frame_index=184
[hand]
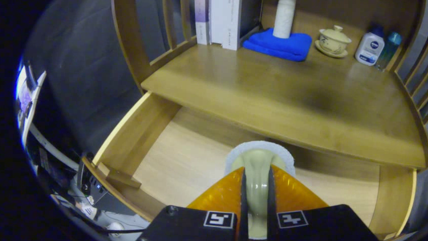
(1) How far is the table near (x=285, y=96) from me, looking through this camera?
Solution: 8.4 inches
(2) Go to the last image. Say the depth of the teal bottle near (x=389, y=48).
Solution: 6.9 inches
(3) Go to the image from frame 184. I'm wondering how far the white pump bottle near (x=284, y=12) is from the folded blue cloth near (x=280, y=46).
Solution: 4.7 inches
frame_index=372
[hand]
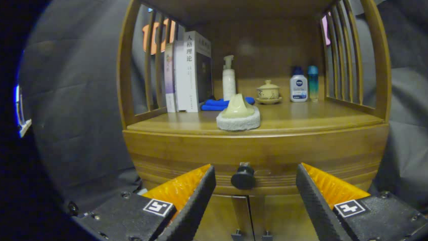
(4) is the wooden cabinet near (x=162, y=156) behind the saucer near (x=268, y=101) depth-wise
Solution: no
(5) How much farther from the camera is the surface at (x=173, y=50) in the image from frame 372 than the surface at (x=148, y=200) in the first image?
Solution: 7.3 inches
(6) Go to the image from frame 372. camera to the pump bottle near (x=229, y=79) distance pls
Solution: 20.9 inches
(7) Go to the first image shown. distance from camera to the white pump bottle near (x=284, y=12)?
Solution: 10.8 inches
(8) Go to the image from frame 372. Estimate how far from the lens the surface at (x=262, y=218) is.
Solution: 11.3 inches
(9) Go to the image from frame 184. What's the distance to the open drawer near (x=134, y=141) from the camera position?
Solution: 10.9 inches
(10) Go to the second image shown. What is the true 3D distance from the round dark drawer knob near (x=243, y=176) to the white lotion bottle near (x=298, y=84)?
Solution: 16.4 inches
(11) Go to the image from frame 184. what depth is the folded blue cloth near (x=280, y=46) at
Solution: 10.9 inches
